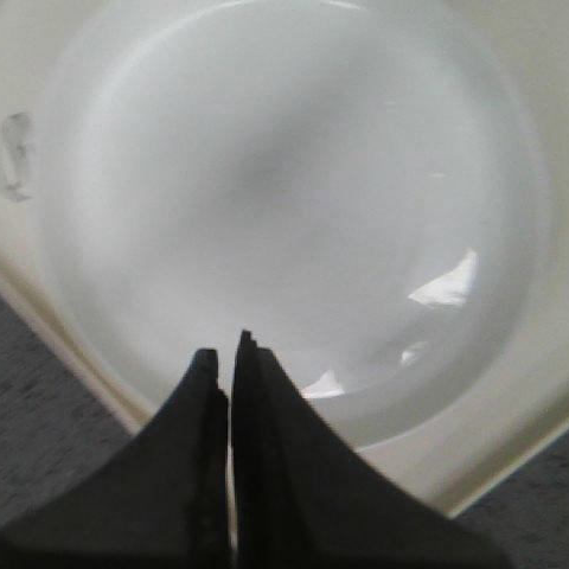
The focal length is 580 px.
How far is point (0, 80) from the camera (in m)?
0.249
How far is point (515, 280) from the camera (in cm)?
21.7
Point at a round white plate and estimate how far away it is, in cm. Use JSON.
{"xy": [301, 172], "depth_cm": 22.7}
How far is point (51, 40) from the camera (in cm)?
24.2
